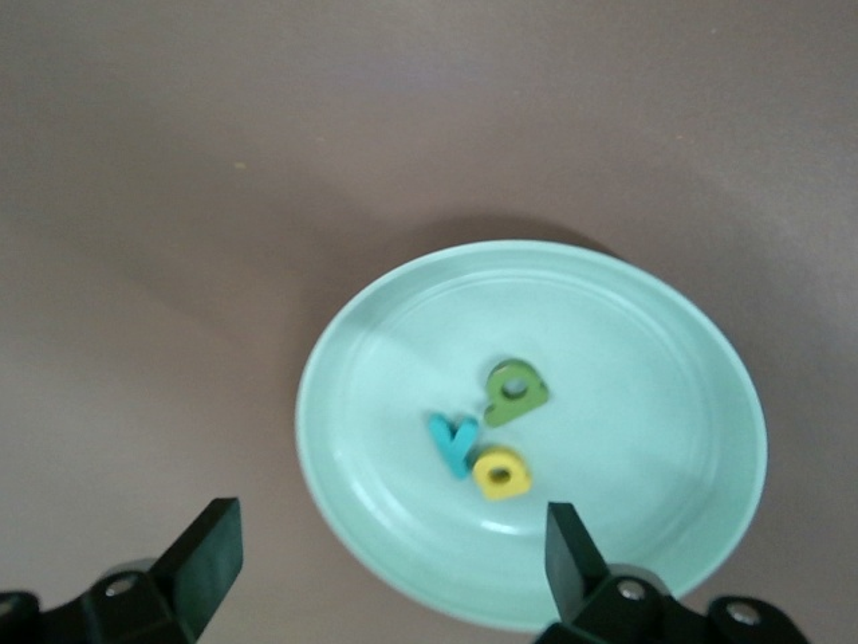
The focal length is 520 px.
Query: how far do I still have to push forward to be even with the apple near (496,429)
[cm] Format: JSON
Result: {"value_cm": null}
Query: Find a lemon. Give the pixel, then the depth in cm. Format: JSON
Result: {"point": null, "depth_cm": null}
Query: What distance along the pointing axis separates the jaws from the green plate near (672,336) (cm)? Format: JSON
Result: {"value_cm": 4.5}
